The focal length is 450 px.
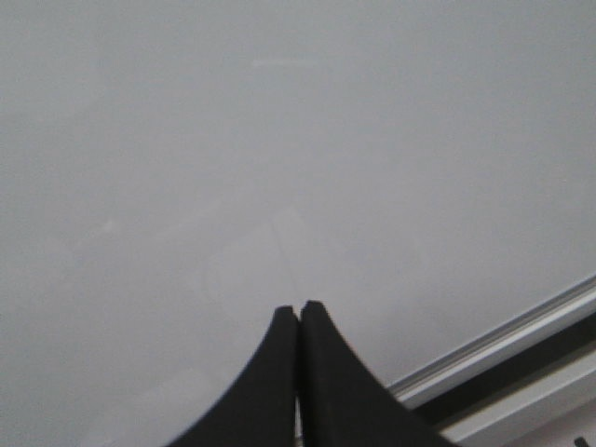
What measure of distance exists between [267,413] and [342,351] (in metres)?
0.02

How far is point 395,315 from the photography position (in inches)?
10.80

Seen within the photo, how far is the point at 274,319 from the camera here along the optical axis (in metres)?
0.10

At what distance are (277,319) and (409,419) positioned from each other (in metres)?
0.04

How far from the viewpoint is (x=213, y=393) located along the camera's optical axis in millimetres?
286

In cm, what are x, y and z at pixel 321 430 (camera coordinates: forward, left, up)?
(6.5, -0.3, -3.1)

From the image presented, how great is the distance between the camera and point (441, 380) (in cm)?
26.4

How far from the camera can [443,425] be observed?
29.0 centimetres

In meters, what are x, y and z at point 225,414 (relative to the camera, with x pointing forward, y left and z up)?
(0.069, 0.011, -0.030)

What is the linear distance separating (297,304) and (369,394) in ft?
0.65

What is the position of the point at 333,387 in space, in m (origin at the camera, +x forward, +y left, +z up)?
(0.076, -0.005, -0.029)

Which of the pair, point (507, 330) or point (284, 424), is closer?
point (284, 424)

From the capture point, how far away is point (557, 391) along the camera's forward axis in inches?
10.64

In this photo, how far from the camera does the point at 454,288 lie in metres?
0.27

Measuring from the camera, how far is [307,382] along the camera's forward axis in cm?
8.7

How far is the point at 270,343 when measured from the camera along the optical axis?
0.303 ft

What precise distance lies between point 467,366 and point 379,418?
0.22 meters

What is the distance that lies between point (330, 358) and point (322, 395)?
0.48 inches

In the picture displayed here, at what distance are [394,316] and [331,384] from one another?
8.10 inches
